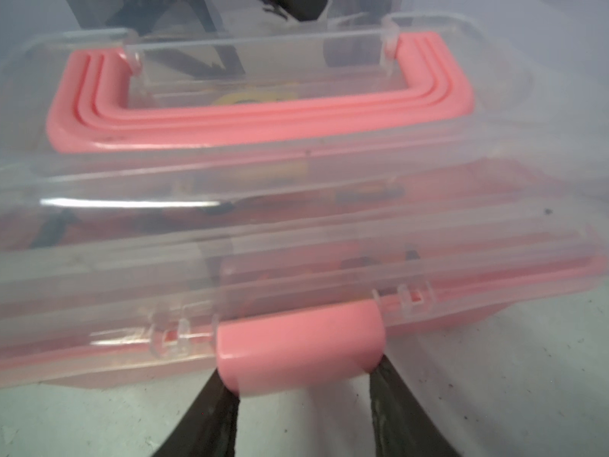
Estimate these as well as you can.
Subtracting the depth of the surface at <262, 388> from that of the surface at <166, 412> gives five centimetres.
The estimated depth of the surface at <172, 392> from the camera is fourteen centimetres.
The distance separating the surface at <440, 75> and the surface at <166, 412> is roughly nineteen centimetres.
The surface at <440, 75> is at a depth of eight centimetres.
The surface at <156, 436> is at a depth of thirteen centimetres.
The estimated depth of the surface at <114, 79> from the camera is eight centimetres.
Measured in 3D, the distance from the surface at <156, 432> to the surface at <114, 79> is fifteen centimetres.
